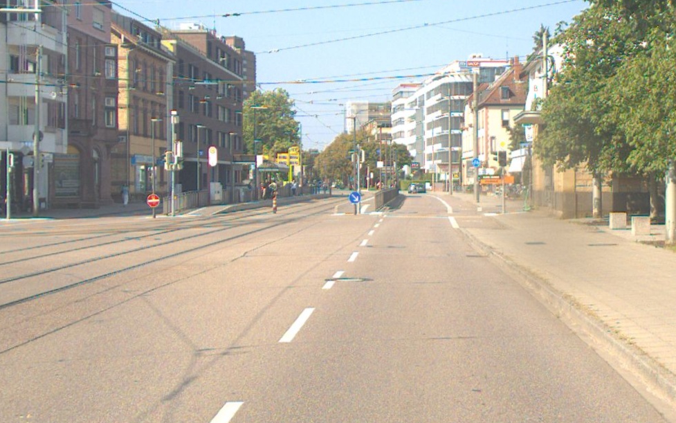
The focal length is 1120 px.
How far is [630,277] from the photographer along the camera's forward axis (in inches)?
643

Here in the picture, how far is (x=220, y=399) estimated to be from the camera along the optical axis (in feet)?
26.4

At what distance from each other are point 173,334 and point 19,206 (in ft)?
181

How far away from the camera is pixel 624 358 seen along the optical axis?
31.9 ft

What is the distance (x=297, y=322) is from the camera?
12.3m

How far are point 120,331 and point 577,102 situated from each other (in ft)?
91.9

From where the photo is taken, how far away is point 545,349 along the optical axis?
10.4 metres

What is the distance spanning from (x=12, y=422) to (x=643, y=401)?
437cm

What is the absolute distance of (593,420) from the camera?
723cm

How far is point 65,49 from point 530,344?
6147cm

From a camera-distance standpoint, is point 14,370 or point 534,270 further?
point 534,270

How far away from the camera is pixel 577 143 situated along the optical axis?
38312 millimetres

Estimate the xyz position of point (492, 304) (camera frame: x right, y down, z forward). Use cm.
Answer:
(198, 115, 1431)

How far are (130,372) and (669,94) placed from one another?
62.5 ft

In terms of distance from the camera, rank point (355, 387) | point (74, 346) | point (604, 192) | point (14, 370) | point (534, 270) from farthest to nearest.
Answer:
point (604, 192) > point (534, 270) > point (74, 346) > point (14, 370) > point (355, 387)

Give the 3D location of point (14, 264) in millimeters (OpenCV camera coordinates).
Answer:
(-6507, 1020, 23197)

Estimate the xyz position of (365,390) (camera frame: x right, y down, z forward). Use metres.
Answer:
(0.21, 1.26, 8.30)

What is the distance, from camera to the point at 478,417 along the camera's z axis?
7385mm

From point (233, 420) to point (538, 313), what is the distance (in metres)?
6.58

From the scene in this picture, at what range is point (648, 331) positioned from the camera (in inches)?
418

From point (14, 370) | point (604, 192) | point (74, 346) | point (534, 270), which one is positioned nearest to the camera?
point (14, 370)

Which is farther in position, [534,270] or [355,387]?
[534,270]

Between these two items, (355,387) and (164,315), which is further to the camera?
(164,315)
